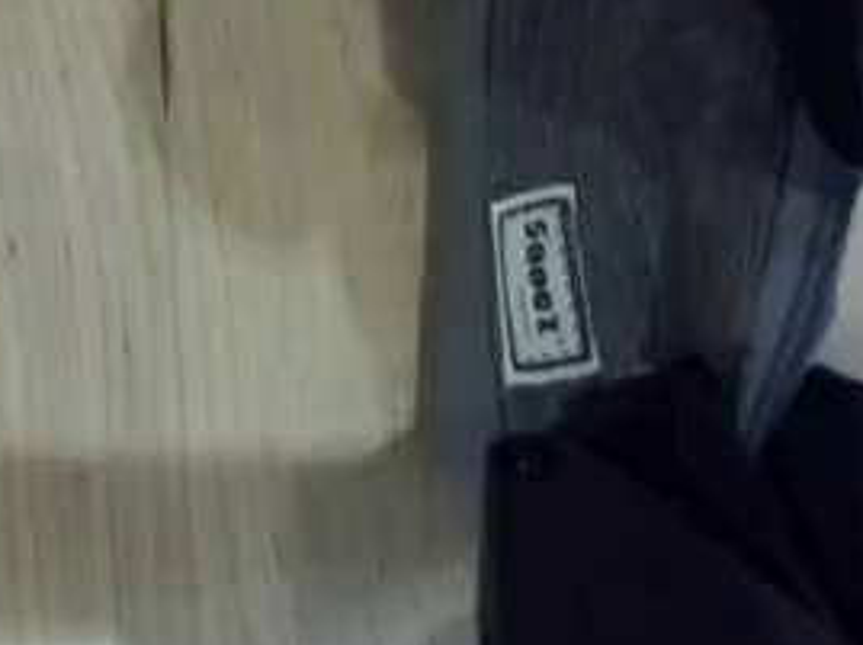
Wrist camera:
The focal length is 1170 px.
> How long is the small white label seen at <540, 283> please, in centimetres? No need to be exact.
about 3cm
> Could you estimate how far the small white label seen at <540, 283> is from the camera, in centimetres? No need to be exact.
about 21cm
